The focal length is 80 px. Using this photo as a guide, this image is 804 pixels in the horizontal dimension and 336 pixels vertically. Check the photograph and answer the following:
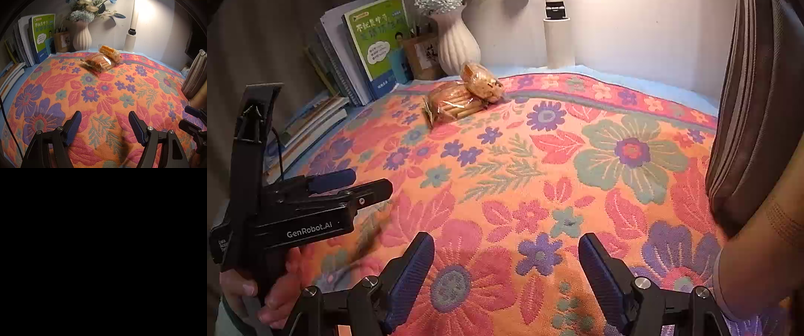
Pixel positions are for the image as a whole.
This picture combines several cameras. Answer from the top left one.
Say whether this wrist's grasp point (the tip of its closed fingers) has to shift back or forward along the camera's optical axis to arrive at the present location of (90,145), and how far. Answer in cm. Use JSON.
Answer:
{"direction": "back", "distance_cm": 3.0}

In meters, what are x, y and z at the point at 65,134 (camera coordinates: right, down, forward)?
(-0.039, 0.044, 0.064)

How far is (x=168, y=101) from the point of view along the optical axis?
0.565 feet

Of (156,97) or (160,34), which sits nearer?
(156,97)

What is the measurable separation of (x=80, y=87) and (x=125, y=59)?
0.643ft

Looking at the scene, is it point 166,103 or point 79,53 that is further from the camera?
point 79,53

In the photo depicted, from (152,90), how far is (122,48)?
31.7cm

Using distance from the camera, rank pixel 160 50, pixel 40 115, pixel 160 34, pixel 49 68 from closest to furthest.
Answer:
pixel 40 115 → pixel 49 68 → pixel 160 34 → pixel 160 50

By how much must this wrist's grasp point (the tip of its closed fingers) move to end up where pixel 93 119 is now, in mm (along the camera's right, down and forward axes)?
(-18, 14, 2)

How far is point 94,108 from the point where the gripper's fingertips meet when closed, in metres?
0.025

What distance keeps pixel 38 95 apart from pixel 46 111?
0.056 metres

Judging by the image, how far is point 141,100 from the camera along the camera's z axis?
16.9cm

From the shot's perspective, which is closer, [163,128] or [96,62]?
[163,128]

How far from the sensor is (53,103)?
0.140m

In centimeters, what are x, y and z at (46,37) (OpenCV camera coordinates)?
(-30.5, -28.3, 26.4)

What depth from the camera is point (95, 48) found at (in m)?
0.399

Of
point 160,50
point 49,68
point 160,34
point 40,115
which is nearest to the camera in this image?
point 40,115

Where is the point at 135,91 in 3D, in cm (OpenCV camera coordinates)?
(7.8, 0.1, 18.6)

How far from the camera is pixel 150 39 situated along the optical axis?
32.3cm

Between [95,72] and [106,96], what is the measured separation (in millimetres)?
91

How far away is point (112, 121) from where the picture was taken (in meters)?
0.132

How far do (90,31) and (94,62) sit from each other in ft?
0.881

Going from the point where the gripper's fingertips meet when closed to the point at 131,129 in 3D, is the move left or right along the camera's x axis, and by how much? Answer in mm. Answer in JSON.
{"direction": "right", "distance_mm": 49}

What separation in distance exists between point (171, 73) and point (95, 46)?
1.418 ft

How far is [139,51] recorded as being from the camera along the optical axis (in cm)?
39.2

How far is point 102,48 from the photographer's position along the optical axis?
245 mm

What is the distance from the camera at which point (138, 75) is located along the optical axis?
0.236m
